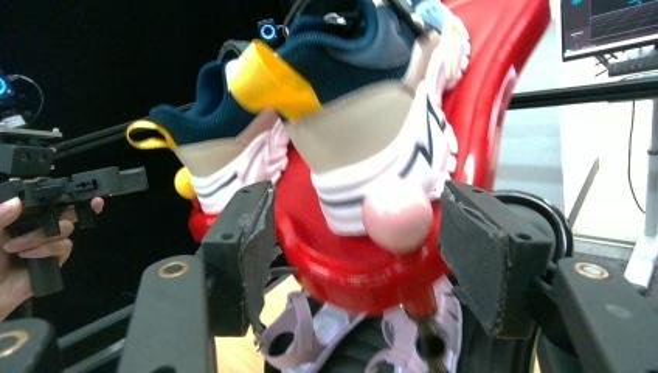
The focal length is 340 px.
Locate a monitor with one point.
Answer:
(610, 25)

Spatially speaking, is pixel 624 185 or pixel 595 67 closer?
pixel 595 67

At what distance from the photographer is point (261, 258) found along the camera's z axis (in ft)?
0.29

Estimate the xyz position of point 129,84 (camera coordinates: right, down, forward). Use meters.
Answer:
(-0.653, -0.338, 1.104)

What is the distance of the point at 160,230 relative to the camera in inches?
50.47

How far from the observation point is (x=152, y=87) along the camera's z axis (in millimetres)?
1148

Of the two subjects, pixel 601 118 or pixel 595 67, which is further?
pixel 601 118

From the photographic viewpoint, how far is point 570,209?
62.46 inches

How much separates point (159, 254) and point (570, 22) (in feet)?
5.81

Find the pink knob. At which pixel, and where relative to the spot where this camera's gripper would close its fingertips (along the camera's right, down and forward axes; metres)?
(399,223), offset (0.021, 0.007, 0.027)

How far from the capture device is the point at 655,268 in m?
1.24

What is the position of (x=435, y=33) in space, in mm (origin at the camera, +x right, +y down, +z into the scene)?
(67, -95, 208)

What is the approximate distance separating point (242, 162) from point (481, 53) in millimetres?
192

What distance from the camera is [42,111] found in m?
0.96

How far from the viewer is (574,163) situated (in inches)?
61.55

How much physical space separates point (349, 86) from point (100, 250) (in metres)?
1.31

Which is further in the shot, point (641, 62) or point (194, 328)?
point (641, 62)

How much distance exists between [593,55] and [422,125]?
1496 mm

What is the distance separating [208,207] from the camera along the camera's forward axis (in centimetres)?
28.7
